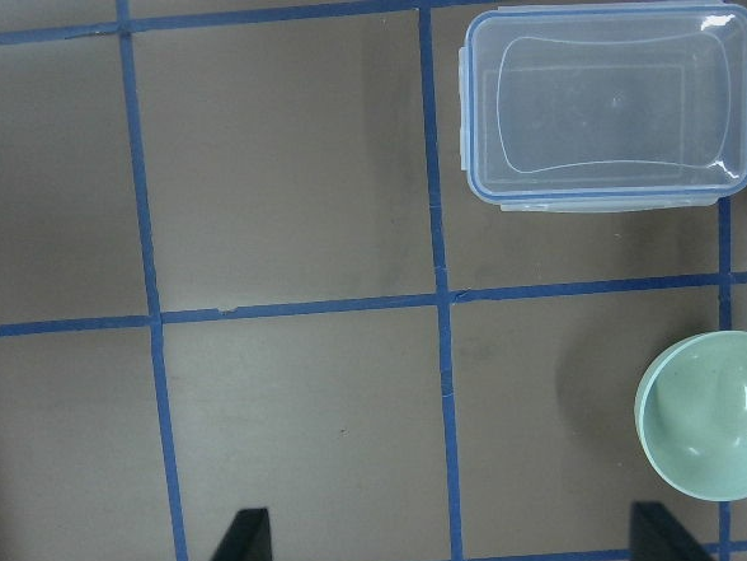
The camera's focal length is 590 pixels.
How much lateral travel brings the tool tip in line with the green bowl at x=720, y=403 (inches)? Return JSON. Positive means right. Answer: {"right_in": 10.2}
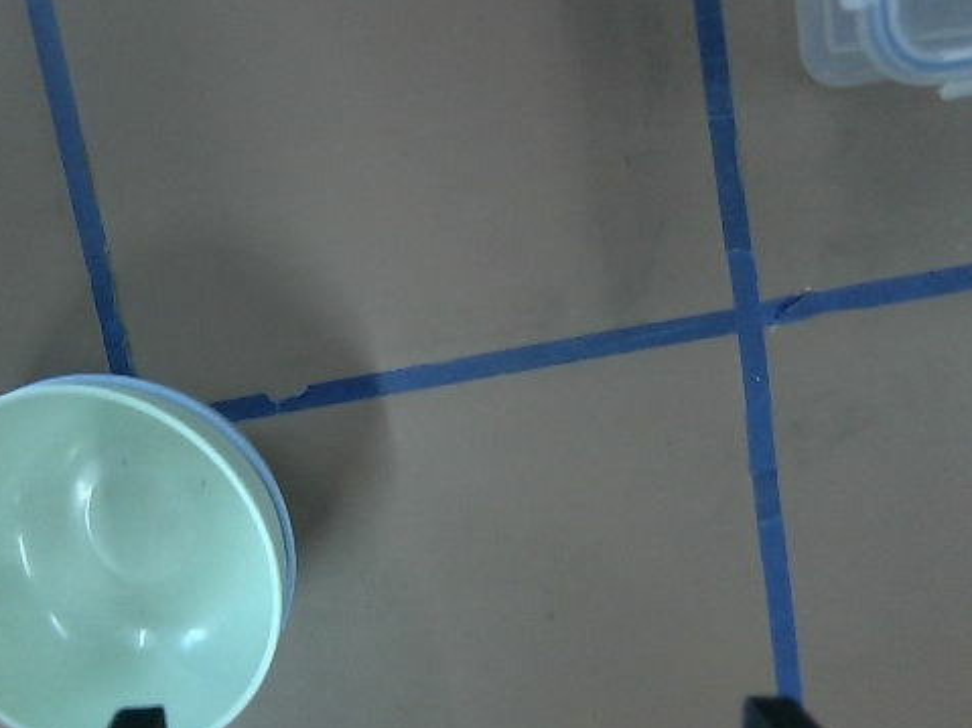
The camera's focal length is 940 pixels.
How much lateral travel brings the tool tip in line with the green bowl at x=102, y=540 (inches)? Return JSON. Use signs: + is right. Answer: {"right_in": -4.9}
